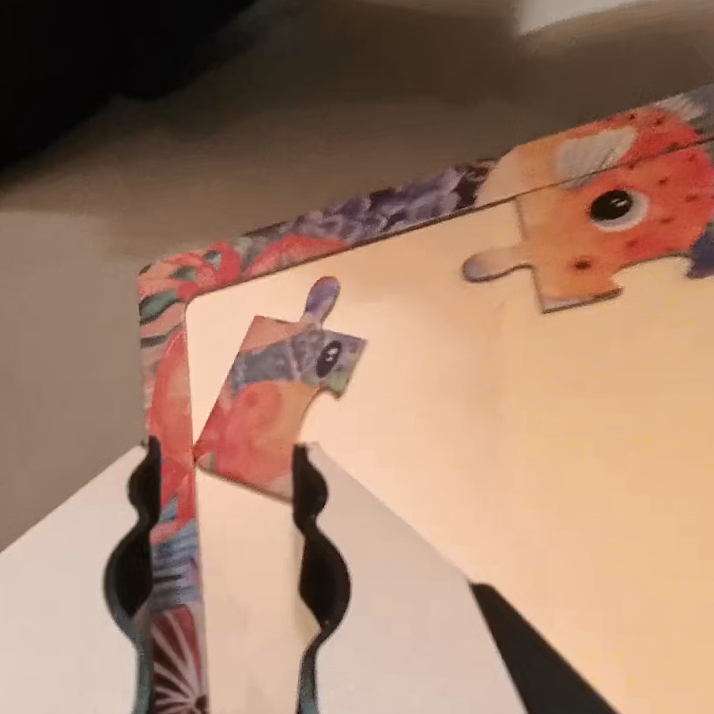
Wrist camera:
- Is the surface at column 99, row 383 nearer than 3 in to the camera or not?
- No
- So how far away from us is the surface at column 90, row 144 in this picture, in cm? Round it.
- 23 cm
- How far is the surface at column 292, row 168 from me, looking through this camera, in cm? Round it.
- 21 cm
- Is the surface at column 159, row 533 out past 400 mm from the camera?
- No
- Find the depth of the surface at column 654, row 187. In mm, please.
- 181 mm
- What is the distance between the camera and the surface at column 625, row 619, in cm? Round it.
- 13 cm
